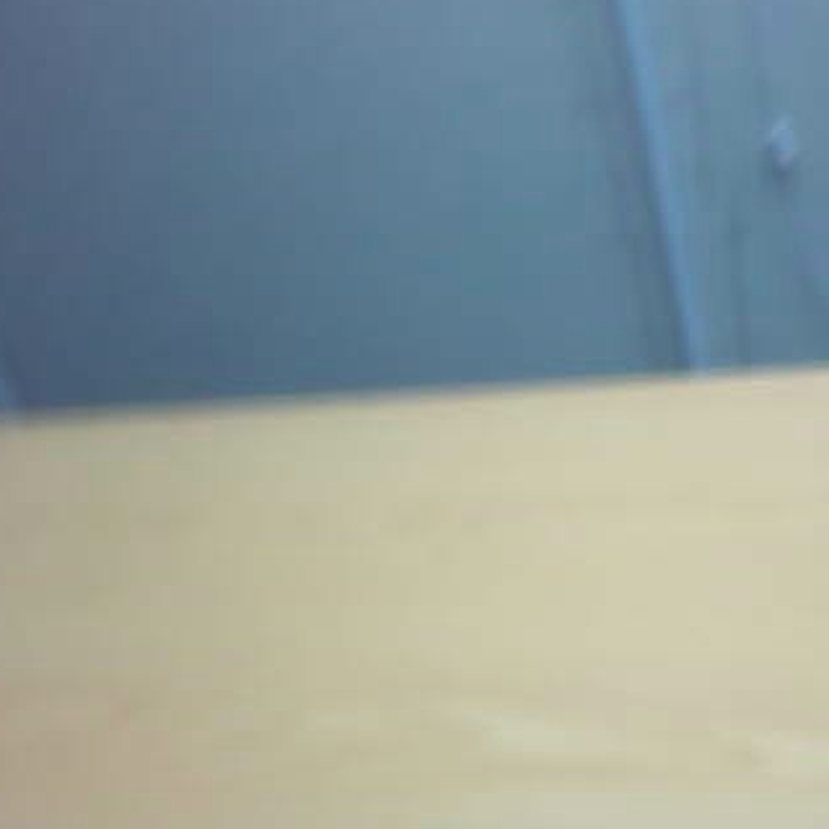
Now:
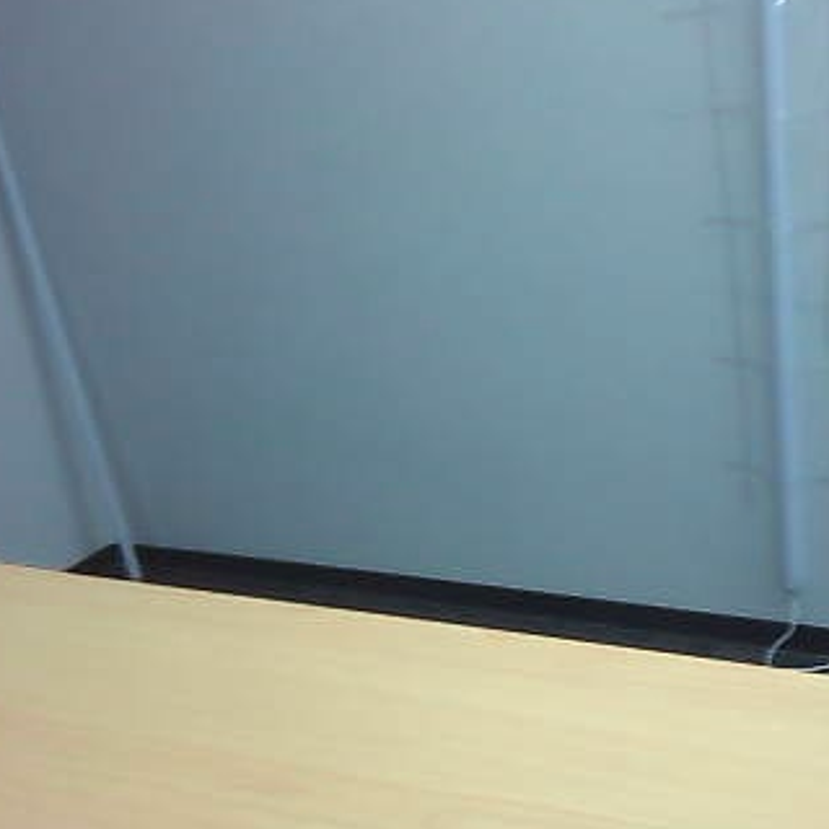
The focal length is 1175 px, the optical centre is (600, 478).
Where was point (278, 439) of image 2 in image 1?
[192, 388]
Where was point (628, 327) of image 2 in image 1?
[516, 224]
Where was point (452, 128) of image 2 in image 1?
[316, 45]
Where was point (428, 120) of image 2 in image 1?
[292, 40]
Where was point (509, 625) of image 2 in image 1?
hidden
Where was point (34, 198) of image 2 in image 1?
out of view
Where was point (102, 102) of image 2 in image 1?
out of view
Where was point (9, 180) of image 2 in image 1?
out of view
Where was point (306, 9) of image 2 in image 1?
out of view
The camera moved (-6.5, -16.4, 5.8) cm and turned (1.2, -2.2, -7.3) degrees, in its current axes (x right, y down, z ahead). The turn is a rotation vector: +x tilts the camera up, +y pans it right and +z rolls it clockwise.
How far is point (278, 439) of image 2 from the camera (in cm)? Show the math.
Same point in image 1: (192, 388)
Lens distortion: small
Corrected for the turn = (192, 388) rotated by (-1.2, 2.2, 7.3) degrees = (255, 366)
Disparity in y = 366 - 439 = -73 px
Pixels from centre = 366 - 478 = -112 px
Depth = (focal length × move down - pixels from centre × move ahead) / disparity = (1175 × (-16.4) - (-112) × 5.8) / (-73) = (-19270 - (-649.6)) / (-73) = -18620.4 / (-73) = 255.1 cm
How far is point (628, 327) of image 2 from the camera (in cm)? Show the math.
Same point in image 1: (516, 224)
Lens distortion: small
Corrected for the turn = (516, 224) rotated by (-1.2, 2.2, 7.3) degrees = (593, 244)
Disparity in y = 244 - 327 = -83 px
Pixels from centre = 244 - 478 = -234 px
Depth = (focal length × move down - pixels from centre × move ahead) / disparity = (1175 × (-16.4) - (-234) × 5.8) / (-83) = (-19270 - (-1357.2)) / (-83) = -17912.8 / (-83) = 215.8 cm
